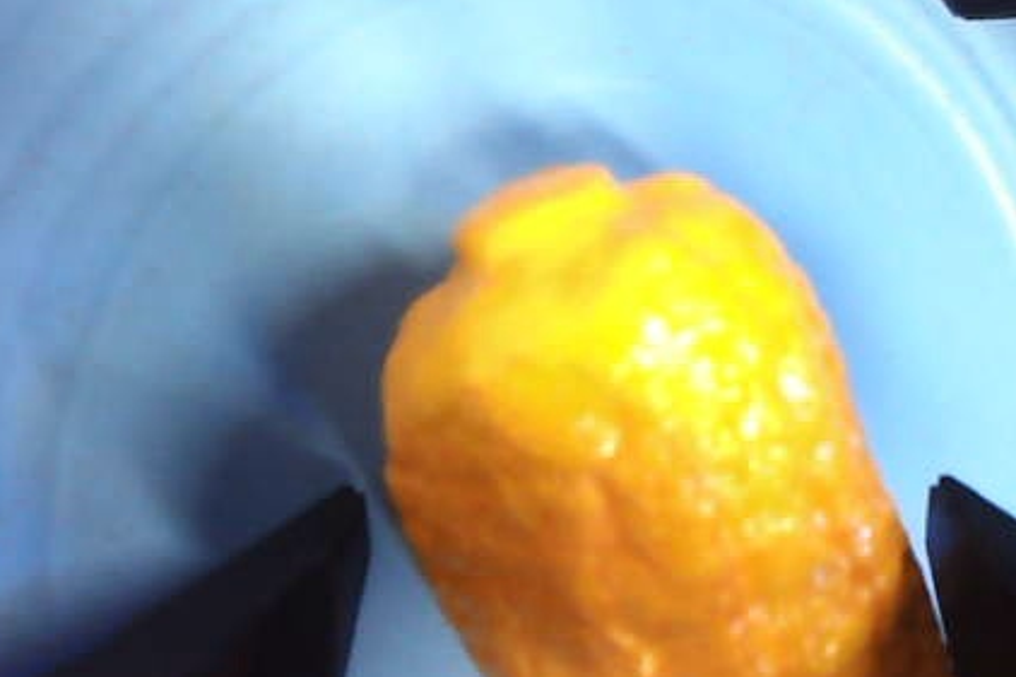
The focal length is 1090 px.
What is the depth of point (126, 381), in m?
0.13
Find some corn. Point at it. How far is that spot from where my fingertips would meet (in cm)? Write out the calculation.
Where the fingertips would meet: at (660, 512), depth ≈ 12.3 cm
Corn: at (658, 490), depth ≈ 10.6 cm
Forward = object depth − fingertip depth = 10.6 − 12.3 = -1.7 cm
Right of the fingertips ≈ 0.0 cm
Down from the fingertips ≈ -0.6 cm
Total distance = √(forward² + right² + down²) = √((-1.7)² + 0.0² + (-0.6)²) = 1.8 cm
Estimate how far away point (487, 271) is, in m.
0.12
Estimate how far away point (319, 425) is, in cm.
14.6
